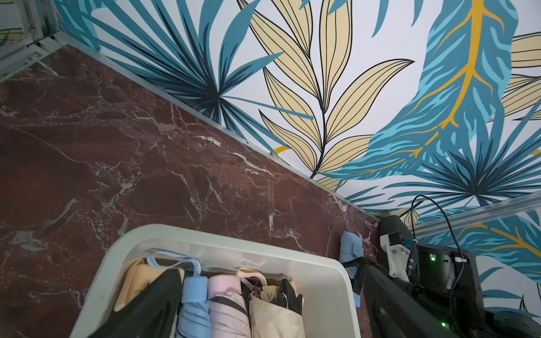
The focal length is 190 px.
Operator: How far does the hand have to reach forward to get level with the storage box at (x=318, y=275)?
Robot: 0.124 meters
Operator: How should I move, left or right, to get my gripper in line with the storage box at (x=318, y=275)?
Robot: Right
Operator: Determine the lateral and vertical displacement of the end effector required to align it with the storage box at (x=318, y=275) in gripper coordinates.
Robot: Right by 0.073 meters / down by 0.175 meters
